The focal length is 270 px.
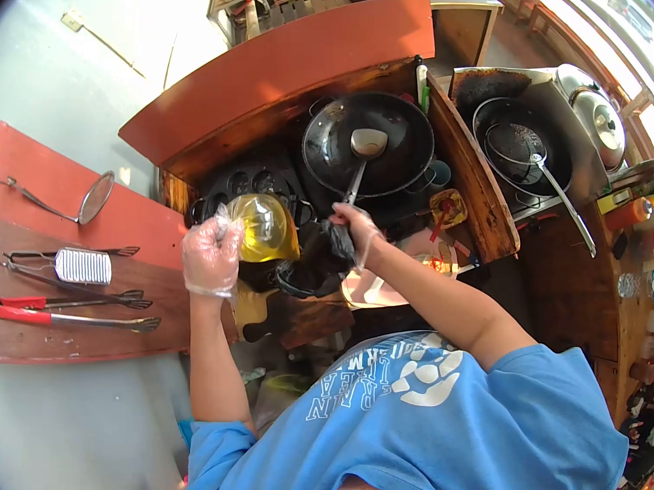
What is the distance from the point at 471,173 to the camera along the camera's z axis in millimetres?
555

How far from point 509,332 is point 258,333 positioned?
71.9cm

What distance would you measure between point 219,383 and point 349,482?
252 millimetres

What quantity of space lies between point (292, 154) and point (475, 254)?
59.7cm

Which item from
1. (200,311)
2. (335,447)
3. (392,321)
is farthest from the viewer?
(392,321)

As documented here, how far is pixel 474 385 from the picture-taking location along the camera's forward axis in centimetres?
21.2

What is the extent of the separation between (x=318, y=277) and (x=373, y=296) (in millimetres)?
286

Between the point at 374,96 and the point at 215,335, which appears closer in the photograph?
the point at 215,335

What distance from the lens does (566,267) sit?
102.2cm

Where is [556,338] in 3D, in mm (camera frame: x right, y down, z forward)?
(1545, 615, 1204)

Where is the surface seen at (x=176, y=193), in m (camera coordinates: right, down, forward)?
(-0.482, -0.169, 0.744)

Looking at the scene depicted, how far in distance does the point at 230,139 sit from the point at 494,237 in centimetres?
74.5

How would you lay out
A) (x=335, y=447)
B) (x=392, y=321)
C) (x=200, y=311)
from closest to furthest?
(x=335, y=447), (x=200, y=311), (x=392, y=321)

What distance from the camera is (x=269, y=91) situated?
610 millimetres

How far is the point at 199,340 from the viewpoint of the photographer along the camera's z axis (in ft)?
1.058

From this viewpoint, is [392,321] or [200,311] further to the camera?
[392,321]

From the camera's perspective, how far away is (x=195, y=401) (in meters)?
0.328

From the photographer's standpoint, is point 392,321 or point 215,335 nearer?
point 215,335

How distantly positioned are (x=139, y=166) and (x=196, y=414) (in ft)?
2.420

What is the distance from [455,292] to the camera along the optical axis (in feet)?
1.222

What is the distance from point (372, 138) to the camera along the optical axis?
2.190 feet

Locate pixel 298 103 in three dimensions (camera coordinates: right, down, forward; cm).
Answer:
(-8.1, -39.1, 65.5)

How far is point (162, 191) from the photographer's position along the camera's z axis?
67.0cm
